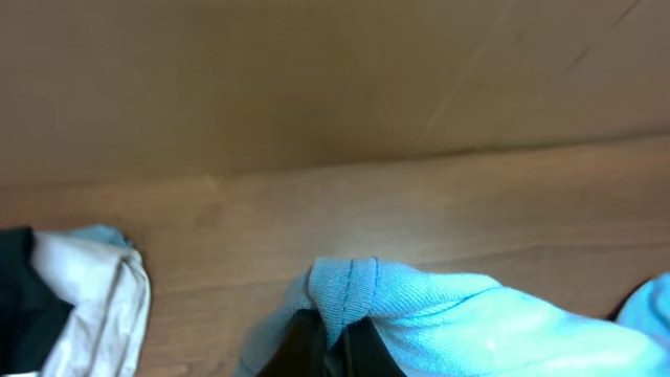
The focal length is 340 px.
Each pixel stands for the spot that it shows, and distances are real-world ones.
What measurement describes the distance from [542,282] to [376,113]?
33.3cm

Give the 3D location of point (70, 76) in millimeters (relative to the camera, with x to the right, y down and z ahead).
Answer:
(-216, -91, 273)

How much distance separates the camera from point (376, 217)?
0.495 m

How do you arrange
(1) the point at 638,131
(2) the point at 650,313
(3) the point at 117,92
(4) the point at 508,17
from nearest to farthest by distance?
(4) the point at 508,17, (3) the point at 117,92, (2) the point at 650,313, (1) the point at 638,131

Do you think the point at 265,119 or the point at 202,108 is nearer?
the point at 202,108

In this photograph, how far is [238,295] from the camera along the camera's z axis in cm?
44.0

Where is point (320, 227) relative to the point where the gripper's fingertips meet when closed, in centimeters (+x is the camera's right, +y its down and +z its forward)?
(-2.1, 2.1, 38.9)

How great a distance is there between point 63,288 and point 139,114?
0.203m

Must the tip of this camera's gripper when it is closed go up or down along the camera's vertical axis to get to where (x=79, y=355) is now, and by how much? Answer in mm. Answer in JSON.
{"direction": "down", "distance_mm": 136}

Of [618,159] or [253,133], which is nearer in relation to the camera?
[253,133]

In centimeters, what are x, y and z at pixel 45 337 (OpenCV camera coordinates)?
(-28.1, 14.4, 32.6)

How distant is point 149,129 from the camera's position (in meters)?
0.365

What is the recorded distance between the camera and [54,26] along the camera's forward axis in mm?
226

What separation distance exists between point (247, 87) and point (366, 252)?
27.2cm

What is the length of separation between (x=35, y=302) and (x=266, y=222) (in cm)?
25.6

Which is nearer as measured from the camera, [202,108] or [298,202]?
[202,108]

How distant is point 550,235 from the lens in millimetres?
497

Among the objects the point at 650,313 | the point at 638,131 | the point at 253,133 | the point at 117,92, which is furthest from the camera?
the point at 638,131

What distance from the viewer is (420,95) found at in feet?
1.200

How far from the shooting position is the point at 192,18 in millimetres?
233

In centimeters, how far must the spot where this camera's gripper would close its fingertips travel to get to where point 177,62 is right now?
25.5

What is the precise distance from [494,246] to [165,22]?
1.547ft

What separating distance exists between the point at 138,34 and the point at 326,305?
251 millimetres

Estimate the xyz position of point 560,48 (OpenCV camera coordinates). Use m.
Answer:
(0.217, -0.135, 0.325)

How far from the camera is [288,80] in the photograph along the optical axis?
1.020ft

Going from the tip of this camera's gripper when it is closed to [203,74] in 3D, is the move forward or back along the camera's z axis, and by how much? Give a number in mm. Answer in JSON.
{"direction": "forward", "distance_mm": 194}

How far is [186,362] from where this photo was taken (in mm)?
406
